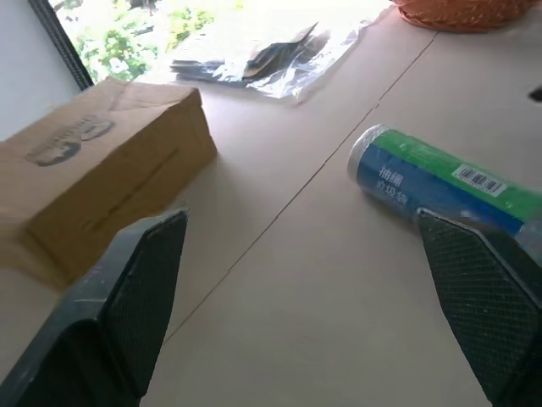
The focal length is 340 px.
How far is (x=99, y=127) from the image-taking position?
11.29 inches

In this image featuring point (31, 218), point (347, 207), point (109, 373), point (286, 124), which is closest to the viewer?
point (109, 373)

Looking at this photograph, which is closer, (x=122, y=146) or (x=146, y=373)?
(x=146, y=373)

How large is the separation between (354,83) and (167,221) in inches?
16.09

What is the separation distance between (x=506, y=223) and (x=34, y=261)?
31.9 centimetres

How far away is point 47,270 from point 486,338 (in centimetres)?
27.3

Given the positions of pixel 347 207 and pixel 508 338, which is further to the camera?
pixel 347 207

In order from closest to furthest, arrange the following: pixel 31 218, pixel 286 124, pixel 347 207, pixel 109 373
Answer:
1. pixel 109 373
2. pixel 31 218
3. pixel 347 207
4. pixel 286 124

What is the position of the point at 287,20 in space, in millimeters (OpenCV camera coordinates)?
(26, -286, 513)

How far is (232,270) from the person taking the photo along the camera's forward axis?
267mm

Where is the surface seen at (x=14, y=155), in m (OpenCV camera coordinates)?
(-0.216, -0.042, 0.278)

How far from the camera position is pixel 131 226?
3.14 inches

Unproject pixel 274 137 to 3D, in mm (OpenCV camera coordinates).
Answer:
(5, -78, 386)

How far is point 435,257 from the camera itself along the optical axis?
0.091 metres

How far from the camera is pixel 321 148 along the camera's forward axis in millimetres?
355

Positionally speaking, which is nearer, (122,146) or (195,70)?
(122,146)

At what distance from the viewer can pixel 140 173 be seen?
288mm

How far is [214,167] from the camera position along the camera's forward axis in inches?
14.40

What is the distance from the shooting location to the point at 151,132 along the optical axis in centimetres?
28.5

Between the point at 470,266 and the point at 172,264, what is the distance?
0.233ft

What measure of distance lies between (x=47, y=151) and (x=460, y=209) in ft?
1.046

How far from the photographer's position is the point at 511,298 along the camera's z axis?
0.062 metres

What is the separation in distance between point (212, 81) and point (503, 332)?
511 millimetres
